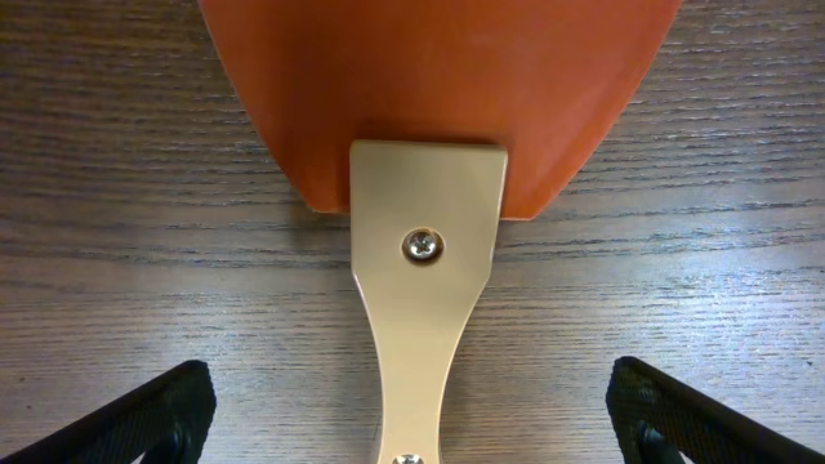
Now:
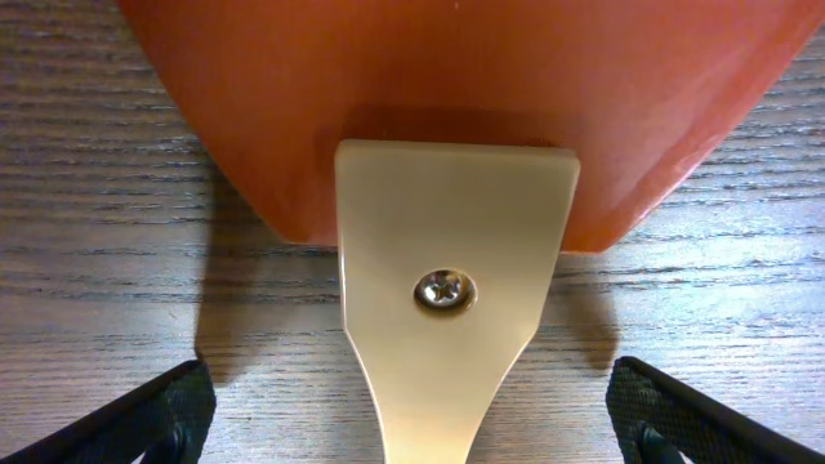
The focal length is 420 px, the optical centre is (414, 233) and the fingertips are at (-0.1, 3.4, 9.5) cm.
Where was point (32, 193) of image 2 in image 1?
[134, 183]
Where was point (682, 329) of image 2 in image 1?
[610, 290]
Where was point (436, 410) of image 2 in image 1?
[420, 341]
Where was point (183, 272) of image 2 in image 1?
[233, 243]
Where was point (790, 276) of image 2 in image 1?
[683, 246]
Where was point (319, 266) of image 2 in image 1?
[335, 237]
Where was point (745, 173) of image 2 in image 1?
[637, 168]
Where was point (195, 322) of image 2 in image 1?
[238, 284]
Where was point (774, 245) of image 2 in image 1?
[667, 222]
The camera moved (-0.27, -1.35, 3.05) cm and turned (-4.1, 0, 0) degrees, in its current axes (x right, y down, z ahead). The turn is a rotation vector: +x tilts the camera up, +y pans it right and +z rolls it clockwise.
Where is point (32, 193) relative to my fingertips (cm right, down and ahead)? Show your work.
In image 1: (134, 183)
Lens distortion: small
Corrected for the turn = (134, 183) rotated by (4.1, 0, 0) degrees = (131, 152)
Shift in x = 131 − 32 = 99 px
Pixels from centre = 131 − 414 = -283 px
Depth = (focal length × move right − pixels from centre × move ahead) / shift = (420 × (-0.27) − (-283) × 3.05) / 99 = (-113.4 − (-863.15)) / 99 = 749.75 / 99 = 7.6 cm
Right of the camera = (x − centre x) × depth / focal length = (32 − 414) × 7.6 / 420 = -6.9 cm
Down from the camera = (y − centre y) × depth / focal length = (193 − 233) × 7.6 / 420 = -0.7 cm
Offset = (right, down, depth) − fingertips = (-6.9, -0.7, 7.6) − (-0.1, 3.4, 9.5) = (-6.8, -4.1, -1.9) cm
If I closed now, would that point be between the fingertips? no
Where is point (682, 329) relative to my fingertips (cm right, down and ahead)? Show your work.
In image 1: (610, 290)
Lens distortion: small
Corrected for the turn = (610, 290) rotated by (4.1, 0, 0) degrees = (609, 260)
Shift in x = 609 − 682 = -73 px
Pixels from centre = 609 − 414 = 195 px
Depth = (focal length × move right − pixels from centre × move ahead) / shift = (420 × (-0.27) − 195 × 3.05) / (-73) = (-113.4 − 594.75) / (-73) = -708.15 / (-73) = 9.7 cm
Right of the camera = (x − centre x) × depth / focal length = (682 − 414) × 9.7 / 420 = 6.2 cm
Down from the camera = (y − centre y) × depth / focal length = (329 − 233) × 9.7 / 420 = 2.2 cm
Offset = (right, down, depth) − fingertips = (6.2, 2.2, 9.7) − (-0.1, 3.4, 9.5) = (6.3, -1.2, 0.2) cm
If I closed now, would that point be between the fingertips? no
